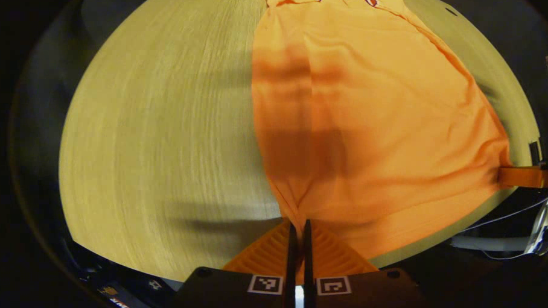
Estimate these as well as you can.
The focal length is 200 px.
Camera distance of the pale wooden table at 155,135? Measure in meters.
roughly 0.165 m

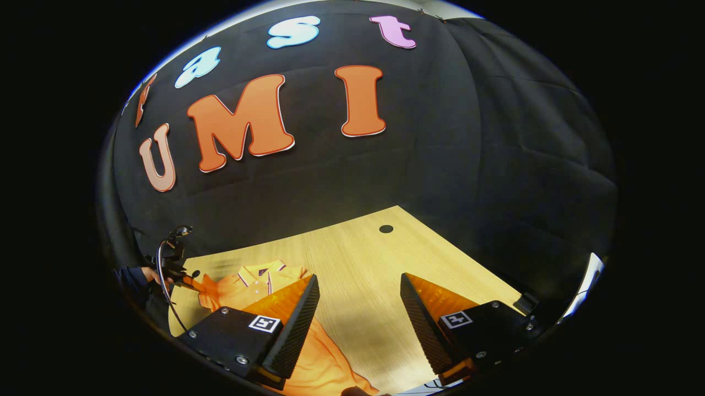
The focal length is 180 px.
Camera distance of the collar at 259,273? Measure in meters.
roughly 0.479 m

